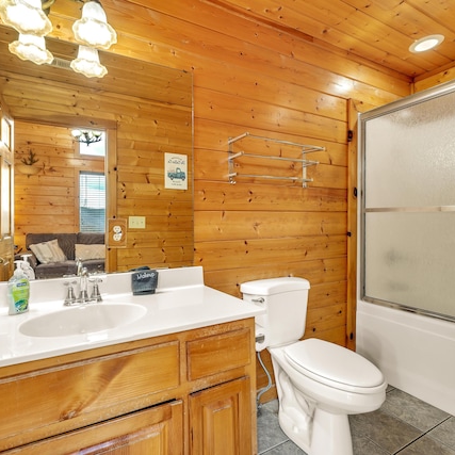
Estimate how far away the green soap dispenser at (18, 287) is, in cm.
113.9
